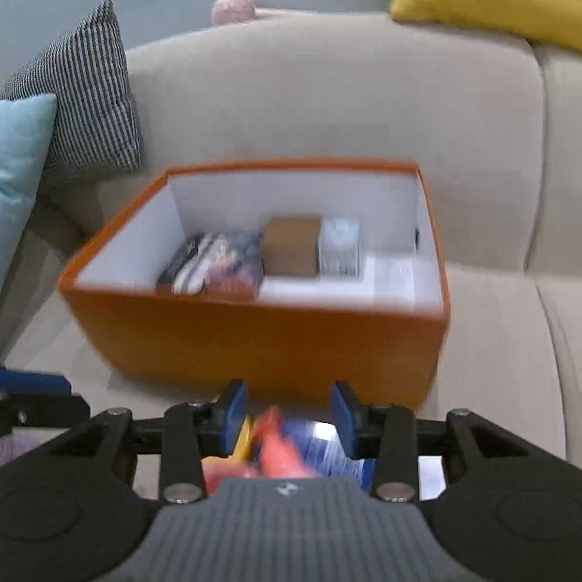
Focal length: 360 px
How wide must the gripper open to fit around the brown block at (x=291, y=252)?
Approx. 5.9 centimeters
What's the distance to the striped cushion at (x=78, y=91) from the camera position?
Approx. 35.6 centimeters
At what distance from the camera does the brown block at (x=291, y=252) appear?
Approx. 38.3 centimeters
